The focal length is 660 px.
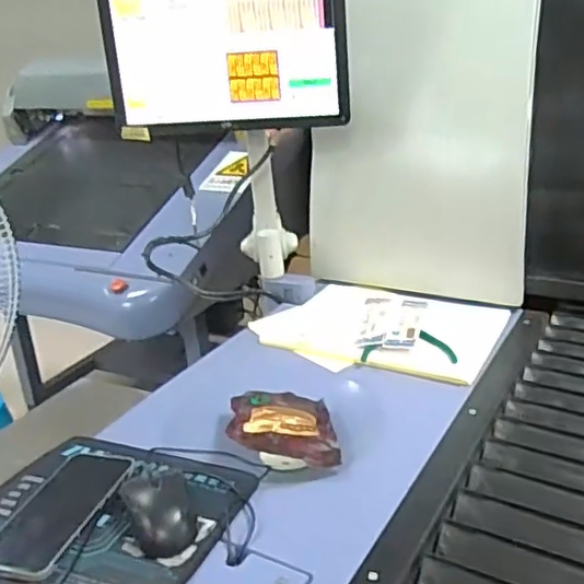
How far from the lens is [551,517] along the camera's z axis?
609 mm

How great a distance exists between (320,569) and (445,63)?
75.8 centimetres

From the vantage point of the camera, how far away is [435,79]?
1003 mm

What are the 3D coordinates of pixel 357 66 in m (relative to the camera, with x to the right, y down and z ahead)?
(0.106, -0.368, 1.059)

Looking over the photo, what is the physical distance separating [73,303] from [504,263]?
3.496 feet

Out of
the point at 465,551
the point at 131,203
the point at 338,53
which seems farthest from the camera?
the point at 131,203

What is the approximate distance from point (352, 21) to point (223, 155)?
36.97 inches

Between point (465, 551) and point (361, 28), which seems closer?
point (465, 551)

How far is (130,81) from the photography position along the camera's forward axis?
40.25 inches

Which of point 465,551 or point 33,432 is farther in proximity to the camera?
point 33,432

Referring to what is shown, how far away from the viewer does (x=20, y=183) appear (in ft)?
7.177

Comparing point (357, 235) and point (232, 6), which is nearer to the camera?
point (232, 6)

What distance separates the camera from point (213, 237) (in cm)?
171.7

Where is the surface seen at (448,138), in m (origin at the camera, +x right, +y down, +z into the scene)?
(0.242, -0.237, 0.997)

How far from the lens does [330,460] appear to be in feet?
2.253

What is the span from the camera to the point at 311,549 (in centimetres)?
58.4

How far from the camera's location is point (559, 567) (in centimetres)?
56.1

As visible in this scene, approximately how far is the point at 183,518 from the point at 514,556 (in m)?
0.295

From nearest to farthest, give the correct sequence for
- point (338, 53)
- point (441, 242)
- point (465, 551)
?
point (465, 551)
point (338, 53)
point (441, 242)

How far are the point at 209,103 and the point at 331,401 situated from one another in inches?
19.52

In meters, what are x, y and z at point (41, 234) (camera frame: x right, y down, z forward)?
(-0.703, -0.163, 1.881)

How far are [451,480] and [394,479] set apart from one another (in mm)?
57

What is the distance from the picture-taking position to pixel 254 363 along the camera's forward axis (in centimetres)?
89.4
